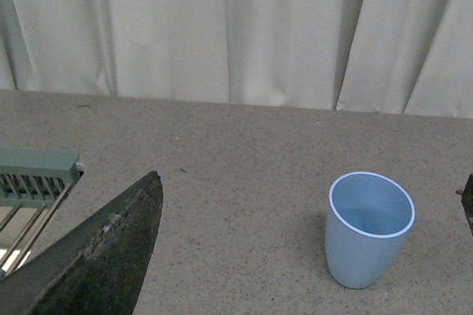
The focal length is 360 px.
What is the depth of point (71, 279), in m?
0.063
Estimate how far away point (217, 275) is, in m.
0.371
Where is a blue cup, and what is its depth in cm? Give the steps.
Location: (372, 212)
Opposite edges: (363, 287), (375, 173)
Span in the image = sqrt((375 - 363)^2 + (287 - 173)^2) = 115 px
Physical span ≈ 11.4 cm
Distance from the camera = focal length * physical span / span in the image = 360 * 11.4 / 115 = 35.7 cm
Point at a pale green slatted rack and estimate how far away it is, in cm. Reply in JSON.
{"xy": [27, 177], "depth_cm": 46.3}
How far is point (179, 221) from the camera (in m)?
0.425
